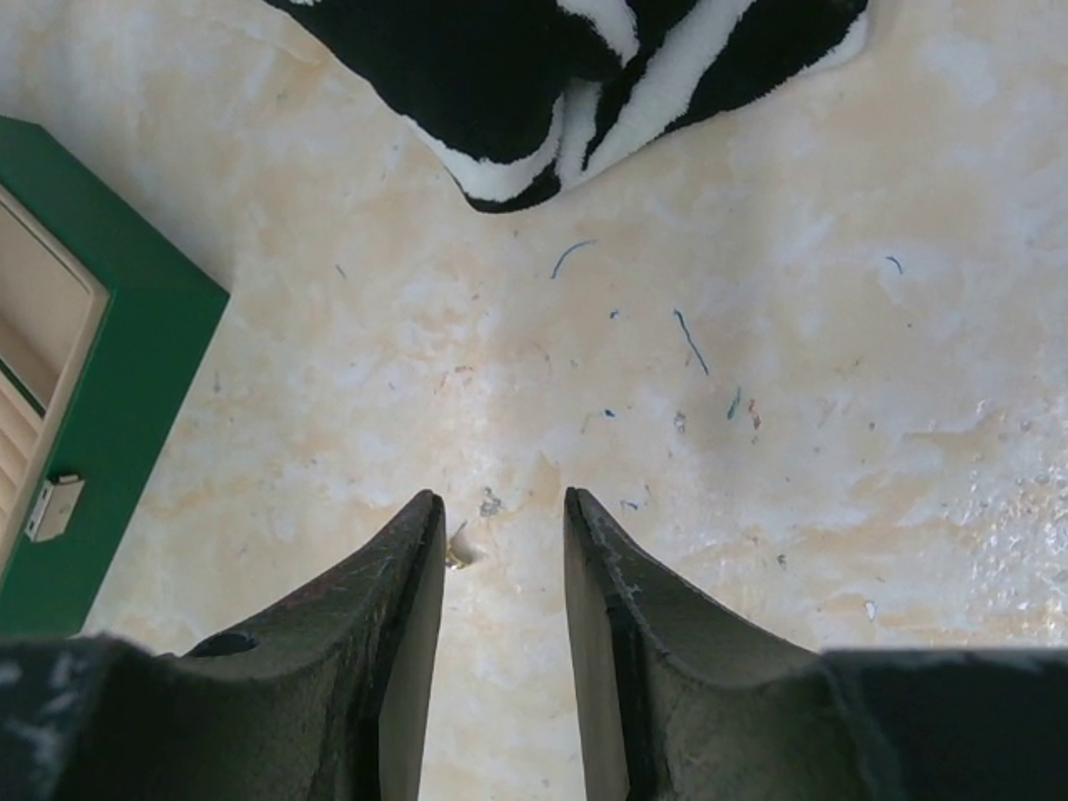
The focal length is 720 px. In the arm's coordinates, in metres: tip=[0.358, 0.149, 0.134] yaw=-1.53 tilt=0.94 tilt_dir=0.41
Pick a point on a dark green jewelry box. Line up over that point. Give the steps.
Dark green jewelry box: pixel (4, 384)
Where the gripper would land: (656, 457)
Offset right in the picture ≈ -0.288 m
Offset up in the picture ≈ 0.025 m
Picture right, in the arm's axes = (cos(yaw), sin(yaw)) = (cos(-1.53), sin(-1.53)) = (0.041, -0.999)
Picture up, in the arm's axes = (-sin(yaw), cos(yaw)) = (0.999, 0.041)
Move = offset right × picture right + offset up × picture up = -0.288 × (0.041, -0.999) + 0.025 × (0.999, 0.041) = (0.013, 0.289) m
Goal = tip + move = (0.358, 0.149) + (0.013, 0.289) = (0.371, 0.438) m
Length of the move = √(0.013² + 0.289²) = 0.289 m
Lined up before moving (within 0.02 m)? 0.289 ≥ 0.02, so no
